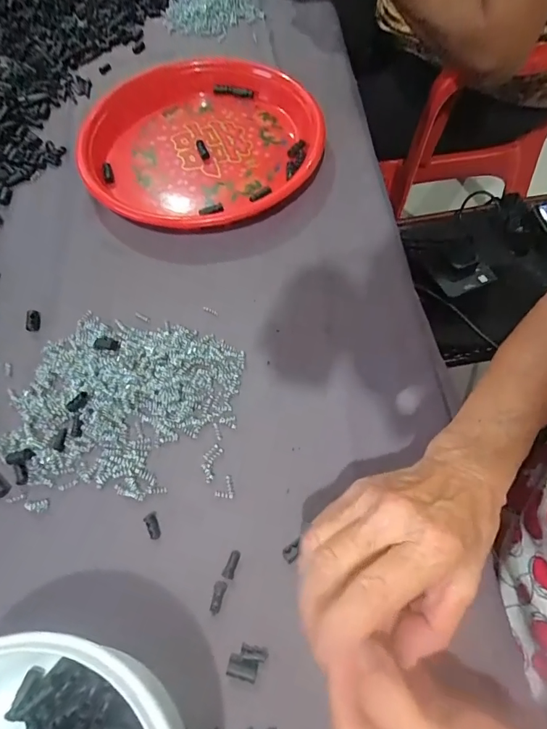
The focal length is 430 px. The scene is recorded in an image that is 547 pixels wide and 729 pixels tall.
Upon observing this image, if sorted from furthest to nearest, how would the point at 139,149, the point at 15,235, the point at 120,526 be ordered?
the point at 139,149 > the point at 15,235 > the point at 120,526

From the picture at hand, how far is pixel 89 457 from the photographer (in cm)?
32.9

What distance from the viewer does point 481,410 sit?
0.286 m

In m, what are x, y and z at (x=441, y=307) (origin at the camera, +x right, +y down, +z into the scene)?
(0.204, -0.070, 0.530)

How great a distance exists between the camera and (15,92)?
0.504m

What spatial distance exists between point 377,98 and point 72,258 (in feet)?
1.984

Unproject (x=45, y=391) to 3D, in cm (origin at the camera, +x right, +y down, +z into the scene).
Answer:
(-18.4, 2.2, 35.2)

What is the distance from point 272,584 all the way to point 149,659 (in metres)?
0.087

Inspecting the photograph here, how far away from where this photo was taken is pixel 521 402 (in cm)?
27.7

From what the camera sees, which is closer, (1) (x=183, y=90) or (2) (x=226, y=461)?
(2) (x=226, y=461)

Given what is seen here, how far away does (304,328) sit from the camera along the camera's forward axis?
1.232 ft

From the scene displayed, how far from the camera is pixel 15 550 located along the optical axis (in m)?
0.302

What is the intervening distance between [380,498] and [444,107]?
535mm

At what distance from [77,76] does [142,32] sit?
4.40 inches

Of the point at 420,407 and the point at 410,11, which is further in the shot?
the point at 410,11

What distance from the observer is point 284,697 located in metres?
0.262

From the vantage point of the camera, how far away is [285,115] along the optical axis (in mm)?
489

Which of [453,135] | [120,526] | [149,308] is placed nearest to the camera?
[120,526]

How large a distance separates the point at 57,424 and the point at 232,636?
201 mm

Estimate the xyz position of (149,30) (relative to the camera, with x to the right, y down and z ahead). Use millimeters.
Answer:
(-163, -440, 572)

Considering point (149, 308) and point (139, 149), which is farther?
point (139, 149)

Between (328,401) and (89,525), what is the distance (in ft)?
0.647

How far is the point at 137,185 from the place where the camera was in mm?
455
